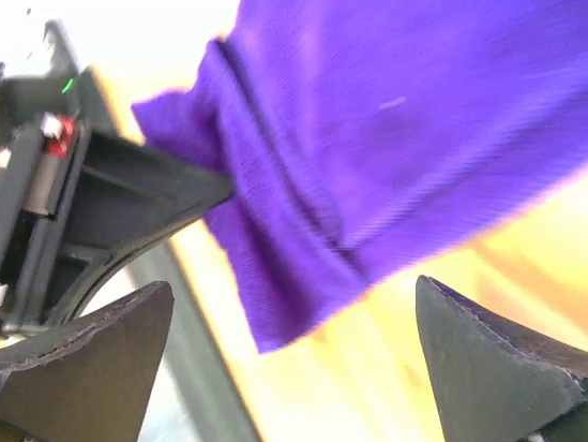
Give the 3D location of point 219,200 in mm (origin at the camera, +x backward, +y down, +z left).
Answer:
(-225, -11, 39)

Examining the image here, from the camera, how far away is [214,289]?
34.1 centimetres

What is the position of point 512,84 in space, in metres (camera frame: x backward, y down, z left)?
(-0.130, -0.042, -0.068)

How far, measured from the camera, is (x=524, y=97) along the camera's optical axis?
0.128m

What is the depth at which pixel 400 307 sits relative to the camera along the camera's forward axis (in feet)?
0.637

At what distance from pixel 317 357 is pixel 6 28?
0.740 m

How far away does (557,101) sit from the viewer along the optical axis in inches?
4.78

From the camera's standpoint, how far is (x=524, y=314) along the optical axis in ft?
0.489

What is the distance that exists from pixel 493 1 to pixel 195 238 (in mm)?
271

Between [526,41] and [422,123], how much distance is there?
0.043m

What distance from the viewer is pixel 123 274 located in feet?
1.717

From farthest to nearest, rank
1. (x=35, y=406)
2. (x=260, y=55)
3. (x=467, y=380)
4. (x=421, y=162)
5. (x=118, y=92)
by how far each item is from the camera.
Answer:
(x=118, y=92) → (x=260, y=55) → (x=421, y=162) → (x=467, y=380) → (x=35, y=406)

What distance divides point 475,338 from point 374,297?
0.367ft

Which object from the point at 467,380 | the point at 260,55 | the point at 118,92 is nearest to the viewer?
the point at 467,380

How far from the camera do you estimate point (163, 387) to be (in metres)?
0.509

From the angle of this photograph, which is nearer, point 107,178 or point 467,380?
point 467,380

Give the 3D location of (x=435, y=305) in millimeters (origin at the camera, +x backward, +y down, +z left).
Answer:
(-126, 25, -43)

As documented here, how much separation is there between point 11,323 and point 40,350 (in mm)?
102

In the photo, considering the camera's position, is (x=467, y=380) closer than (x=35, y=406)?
No

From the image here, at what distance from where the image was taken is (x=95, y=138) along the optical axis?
0.209 m

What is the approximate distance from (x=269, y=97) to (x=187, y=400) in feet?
1.173

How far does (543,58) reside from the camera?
0.400 ft

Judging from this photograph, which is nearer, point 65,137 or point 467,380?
point 467,380
